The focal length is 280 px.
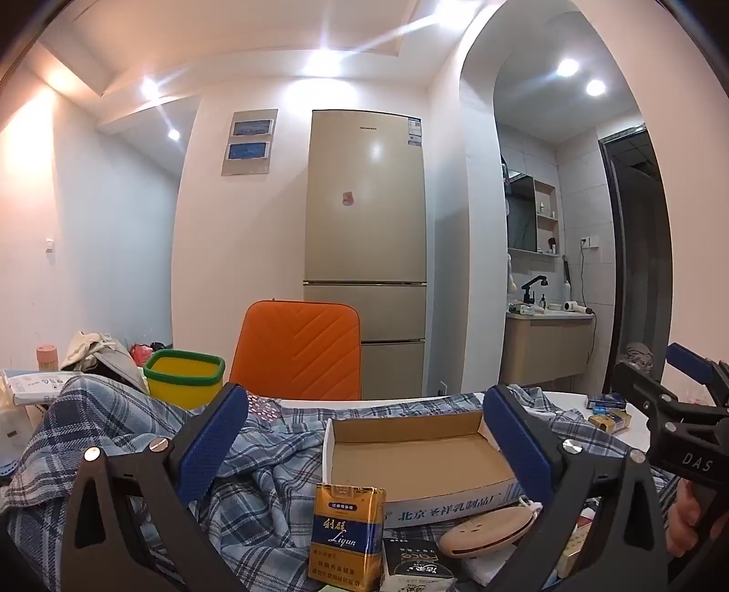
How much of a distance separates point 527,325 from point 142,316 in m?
3.525

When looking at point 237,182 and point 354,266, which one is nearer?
point 354,266

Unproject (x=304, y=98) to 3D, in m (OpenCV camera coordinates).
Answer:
(-0.402, -1.407, 1.508)

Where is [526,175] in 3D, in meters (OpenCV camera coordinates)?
(1.238, -0.982, 1.705)

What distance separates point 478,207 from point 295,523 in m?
1.435

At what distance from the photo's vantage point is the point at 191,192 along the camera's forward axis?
57.28 inches

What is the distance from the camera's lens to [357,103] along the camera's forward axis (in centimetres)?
156.4

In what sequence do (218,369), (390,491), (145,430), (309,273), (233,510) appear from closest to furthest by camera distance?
1. (145,430)
2. (233,510)
3. (390,491)
4. (218,369)
5. (309,273)

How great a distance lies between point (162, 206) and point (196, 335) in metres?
2.210

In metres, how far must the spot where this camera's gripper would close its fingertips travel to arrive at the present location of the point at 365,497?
0.105

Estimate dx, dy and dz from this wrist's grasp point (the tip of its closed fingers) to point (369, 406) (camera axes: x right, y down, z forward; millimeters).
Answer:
(11, 159, 373)

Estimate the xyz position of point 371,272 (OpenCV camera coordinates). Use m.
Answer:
(0.034, -0.131, 1.143)

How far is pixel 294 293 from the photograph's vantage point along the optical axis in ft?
5.246

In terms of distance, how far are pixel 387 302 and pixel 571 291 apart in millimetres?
1691

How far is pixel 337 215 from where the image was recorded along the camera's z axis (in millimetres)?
1108

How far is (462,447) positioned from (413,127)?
131.0 centimetres

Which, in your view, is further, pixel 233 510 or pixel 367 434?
pixel 367 434

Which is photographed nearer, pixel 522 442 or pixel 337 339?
pixel 522 442

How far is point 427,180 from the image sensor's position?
66.17 inches

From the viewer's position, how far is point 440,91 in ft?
4.616

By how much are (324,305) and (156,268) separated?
302.3 centimetres

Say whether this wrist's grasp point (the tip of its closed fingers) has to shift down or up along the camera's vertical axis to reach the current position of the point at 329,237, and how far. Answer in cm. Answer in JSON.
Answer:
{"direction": "up", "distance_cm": 30.5}

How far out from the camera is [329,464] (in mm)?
273

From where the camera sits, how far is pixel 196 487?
6.1 centimetres

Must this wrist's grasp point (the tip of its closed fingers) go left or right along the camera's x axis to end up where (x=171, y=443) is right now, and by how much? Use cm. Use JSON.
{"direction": "left", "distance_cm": 5.8}

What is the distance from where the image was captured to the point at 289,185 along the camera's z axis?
5.077 ft

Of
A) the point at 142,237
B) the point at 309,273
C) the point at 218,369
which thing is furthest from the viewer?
the point at 142,237
